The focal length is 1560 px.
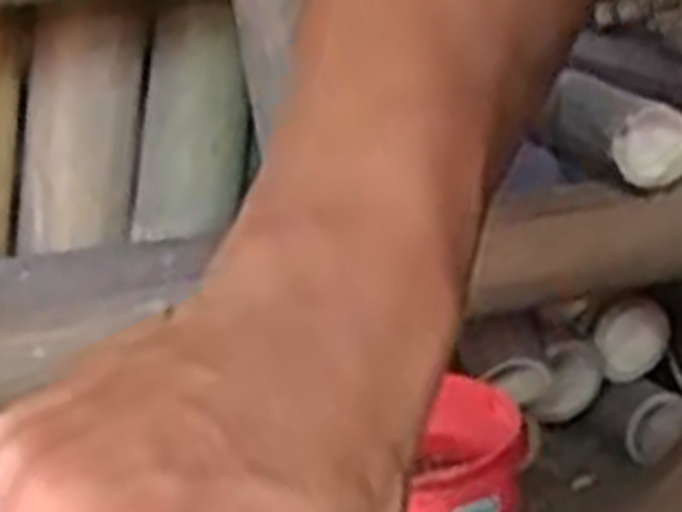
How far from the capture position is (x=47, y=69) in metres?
1.03

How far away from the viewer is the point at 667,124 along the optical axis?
1018 millimetres

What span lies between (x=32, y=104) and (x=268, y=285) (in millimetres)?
734

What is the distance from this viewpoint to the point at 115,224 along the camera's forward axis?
108.6 centimetres

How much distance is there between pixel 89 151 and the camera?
1.06 metres

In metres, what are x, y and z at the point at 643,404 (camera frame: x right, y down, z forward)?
(0.219, 0.109, 1.144)

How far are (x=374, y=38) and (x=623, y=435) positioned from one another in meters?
0.81

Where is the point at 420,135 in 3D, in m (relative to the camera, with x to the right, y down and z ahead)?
(0.018, -0.027, 0.351)

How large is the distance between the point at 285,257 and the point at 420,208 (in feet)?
0.10

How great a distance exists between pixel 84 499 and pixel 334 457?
4.9 cm

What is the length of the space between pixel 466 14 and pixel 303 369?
4.20 inches

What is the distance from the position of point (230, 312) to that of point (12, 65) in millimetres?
722

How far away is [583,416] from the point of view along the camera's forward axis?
44.26 inches

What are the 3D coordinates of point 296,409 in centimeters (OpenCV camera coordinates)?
(-0.9, 3.0, 30.4)

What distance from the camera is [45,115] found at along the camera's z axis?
1.04 meters

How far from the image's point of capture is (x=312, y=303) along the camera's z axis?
325 millimetres

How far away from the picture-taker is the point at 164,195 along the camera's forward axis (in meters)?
1.05

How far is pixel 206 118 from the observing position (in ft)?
3.44
